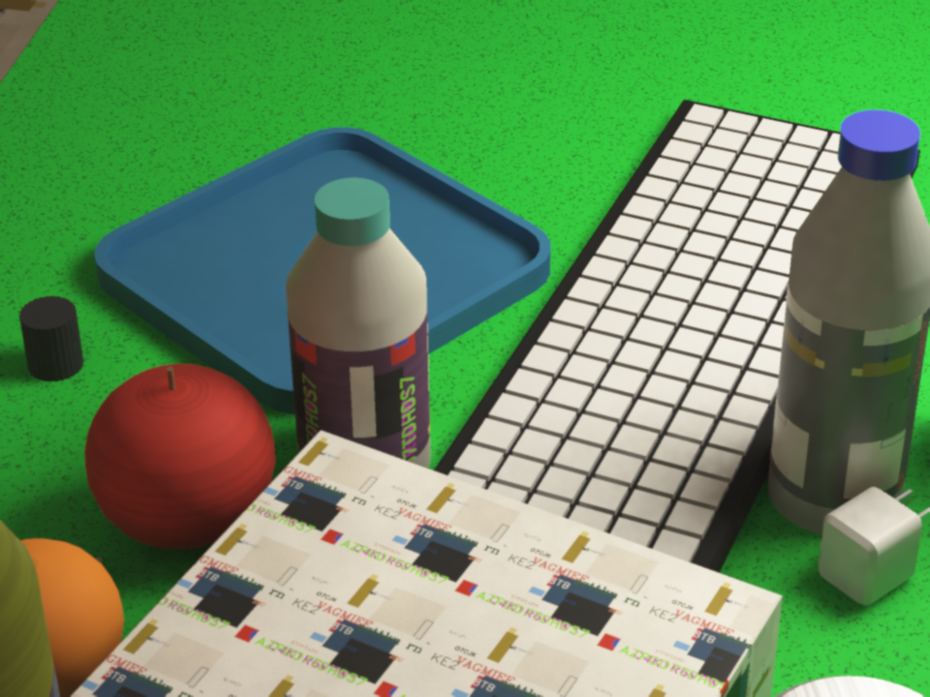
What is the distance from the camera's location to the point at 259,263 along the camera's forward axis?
1.07m

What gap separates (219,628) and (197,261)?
315 mm

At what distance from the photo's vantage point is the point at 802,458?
89.4 centimetres

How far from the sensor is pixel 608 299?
101.6 centimetres

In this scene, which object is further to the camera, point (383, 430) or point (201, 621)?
point (383, 430)

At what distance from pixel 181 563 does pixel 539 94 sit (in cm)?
40.7

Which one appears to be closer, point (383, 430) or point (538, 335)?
point (383, 430)

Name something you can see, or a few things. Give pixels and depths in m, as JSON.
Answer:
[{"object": "tray", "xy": [264, 222], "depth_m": 1.095}]

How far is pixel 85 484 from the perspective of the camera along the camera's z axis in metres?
0.94

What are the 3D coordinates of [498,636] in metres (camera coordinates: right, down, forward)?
(0.012, 0.105, 0.787)

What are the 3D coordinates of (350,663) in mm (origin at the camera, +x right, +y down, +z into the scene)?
(-41, 113, 777)

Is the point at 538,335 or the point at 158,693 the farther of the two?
the point at 538,335

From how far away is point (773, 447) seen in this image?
916 millimetres

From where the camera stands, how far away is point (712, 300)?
101.5 centimetres

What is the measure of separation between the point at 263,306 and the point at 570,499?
0.21 m

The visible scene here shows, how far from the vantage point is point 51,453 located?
3.144 feet

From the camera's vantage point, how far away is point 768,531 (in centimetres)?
91.3

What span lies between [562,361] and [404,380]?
10.6 centimetres
